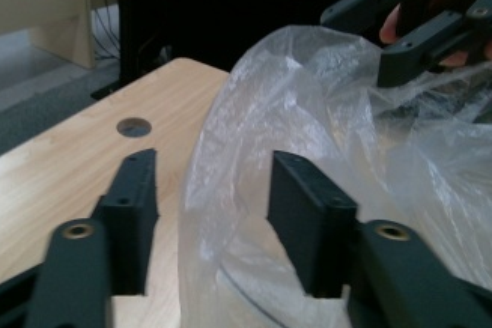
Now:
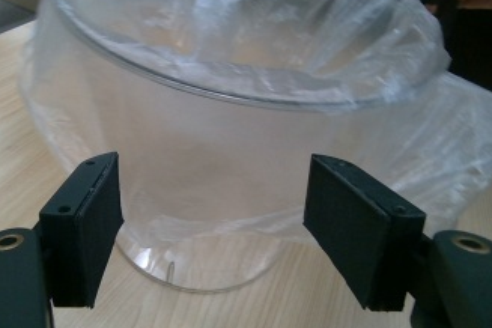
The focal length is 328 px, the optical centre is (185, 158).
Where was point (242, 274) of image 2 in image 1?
out of view
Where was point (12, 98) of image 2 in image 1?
[75, 196]
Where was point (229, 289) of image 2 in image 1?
out of view
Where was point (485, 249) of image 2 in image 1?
on the gripper
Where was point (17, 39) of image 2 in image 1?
[74, 129]
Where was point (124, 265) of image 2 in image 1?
out of view
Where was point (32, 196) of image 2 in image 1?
hidden
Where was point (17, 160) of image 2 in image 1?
hidden
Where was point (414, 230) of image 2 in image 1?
on the gripper
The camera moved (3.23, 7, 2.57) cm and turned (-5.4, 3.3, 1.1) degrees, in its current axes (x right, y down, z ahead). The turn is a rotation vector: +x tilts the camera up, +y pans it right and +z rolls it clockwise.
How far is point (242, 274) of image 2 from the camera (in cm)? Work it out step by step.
Same point in image 1: out of view, so can't triangulate
Depth by eye ≈ 22.4 cm
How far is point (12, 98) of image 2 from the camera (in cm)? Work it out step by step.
Same point in image 1: (75, 196)
Lens distortion: small
Corrected for the turn = (75, 196) rotated by (5.4, -3.3, -1.1) degrees = (55, 168)
Parallax in y = 168 - 98 = 70 px
Pixels from centre = 168 - 158 = 10 px
Depth = (focal length × move down - pixels from centre × move ahead) / parallax = (328 × 7 - 10 × 2.57) / 70 = (2296 - 25.7) / 70 = 2270.3 / 70 = 32.4 cm
